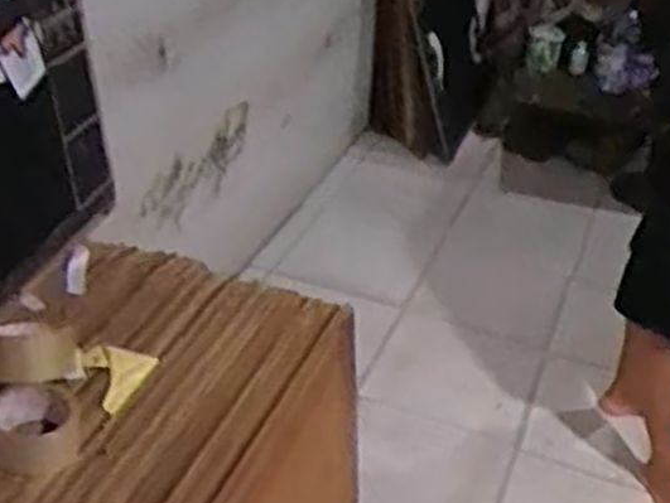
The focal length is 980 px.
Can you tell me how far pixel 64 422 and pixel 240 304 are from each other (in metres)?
0.317

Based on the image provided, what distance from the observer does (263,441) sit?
42.57 inches

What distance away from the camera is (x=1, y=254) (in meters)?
1.176

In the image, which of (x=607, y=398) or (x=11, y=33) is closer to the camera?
(x=11, y=33)

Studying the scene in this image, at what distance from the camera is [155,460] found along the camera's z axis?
103.8cm

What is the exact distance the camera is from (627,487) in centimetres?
212.1

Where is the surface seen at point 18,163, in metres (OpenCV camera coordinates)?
(-0.386, -0.107, 1.191)

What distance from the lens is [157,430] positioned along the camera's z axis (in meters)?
1.072

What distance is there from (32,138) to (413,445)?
1.439m

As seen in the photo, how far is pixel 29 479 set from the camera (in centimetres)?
98.2

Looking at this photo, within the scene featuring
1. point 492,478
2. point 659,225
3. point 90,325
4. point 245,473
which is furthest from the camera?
point 492,478

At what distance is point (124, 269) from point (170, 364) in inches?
8.73

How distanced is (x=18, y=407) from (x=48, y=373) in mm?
90

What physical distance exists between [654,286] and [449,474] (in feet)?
2.097

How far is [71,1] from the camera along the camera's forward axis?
128.3 cm

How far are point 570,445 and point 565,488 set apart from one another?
17.1 cm

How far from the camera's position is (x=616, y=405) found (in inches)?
93.19

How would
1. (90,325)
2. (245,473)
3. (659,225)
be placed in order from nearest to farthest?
(245,473), (90,325), (659,225)

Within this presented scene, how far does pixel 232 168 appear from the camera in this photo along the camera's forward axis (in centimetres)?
254.5

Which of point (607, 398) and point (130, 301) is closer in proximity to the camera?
point (130, 301)

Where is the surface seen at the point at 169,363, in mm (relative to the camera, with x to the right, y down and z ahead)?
(-197, 134, 1161)

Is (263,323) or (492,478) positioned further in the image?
(492,478)

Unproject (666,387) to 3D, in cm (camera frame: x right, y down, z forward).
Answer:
(70.6, 29.1, 208.7)
